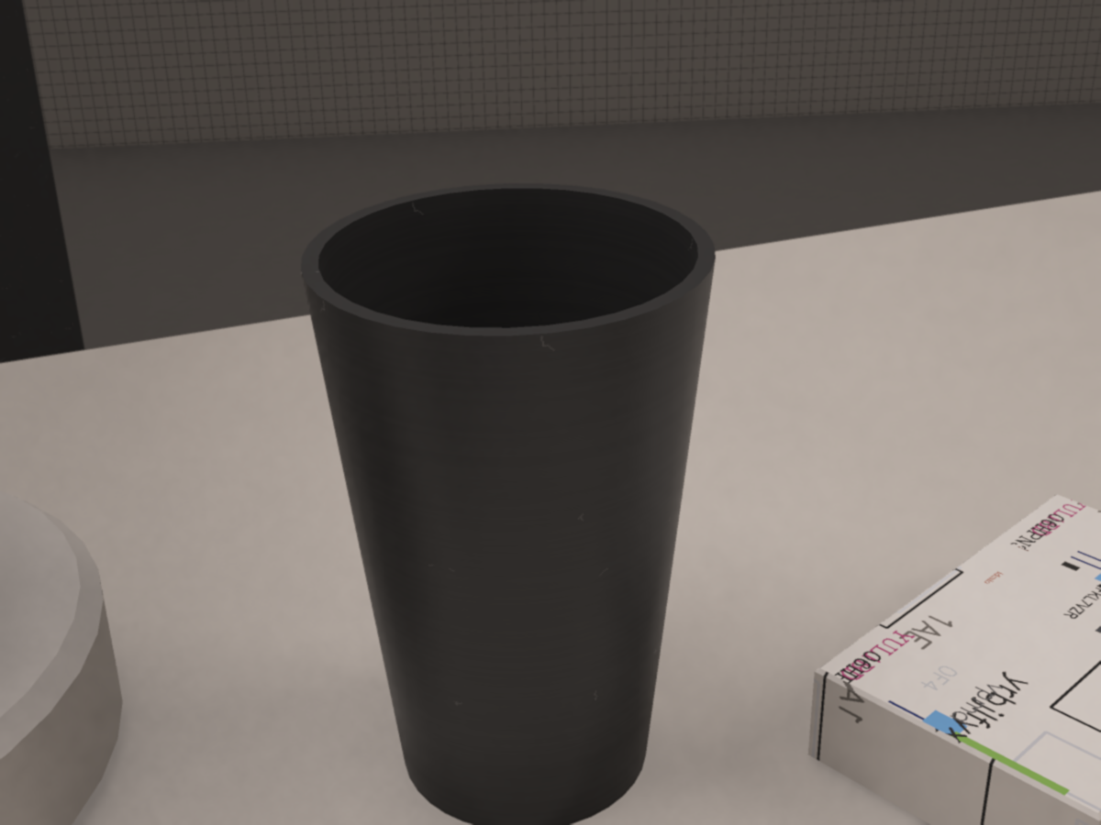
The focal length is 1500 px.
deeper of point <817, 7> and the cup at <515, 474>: point <817, 7>
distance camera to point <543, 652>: 269 mm
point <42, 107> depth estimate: 3721 mm
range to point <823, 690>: 301 mm
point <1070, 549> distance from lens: 338 mm
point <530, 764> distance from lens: 284 mm
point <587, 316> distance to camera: 301 mm
